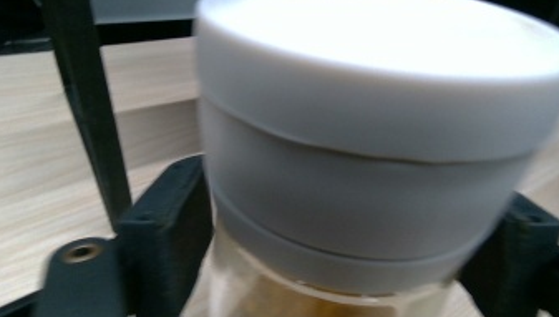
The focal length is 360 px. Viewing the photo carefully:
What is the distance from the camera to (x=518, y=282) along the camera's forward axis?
2.72 inches

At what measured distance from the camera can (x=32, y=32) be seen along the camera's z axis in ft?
6.06

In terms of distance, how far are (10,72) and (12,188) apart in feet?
0.69

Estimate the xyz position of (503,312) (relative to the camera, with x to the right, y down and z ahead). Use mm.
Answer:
(45, 31, 71)

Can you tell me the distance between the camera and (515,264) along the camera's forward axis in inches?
2.68

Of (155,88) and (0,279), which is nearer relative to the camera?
(0,279)

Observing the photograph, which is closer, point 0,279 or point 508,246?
point 508,246

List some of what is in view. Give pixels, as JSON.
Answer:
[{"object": "white-lidded spice jar", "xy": [369, 170]}]

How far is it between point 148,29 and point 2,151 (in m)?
2.09

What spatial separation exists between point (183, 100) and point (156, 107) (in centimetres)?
2.5

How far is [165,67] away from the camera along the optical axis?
392 mm

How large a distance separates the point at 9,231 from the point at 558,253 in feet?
0.67

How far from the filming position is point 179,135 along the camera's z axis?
280 millimetres

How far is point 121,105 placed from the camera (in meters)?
0.31

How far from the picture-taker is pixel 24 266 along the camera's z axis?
153 mm

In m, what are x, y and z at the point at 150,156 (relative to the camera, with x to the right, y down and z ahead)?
(-0.091, -0.001, 0.255)

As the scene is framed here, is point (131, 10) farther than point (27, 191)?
Yes

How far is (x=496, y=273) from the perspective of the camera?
7.2 cm
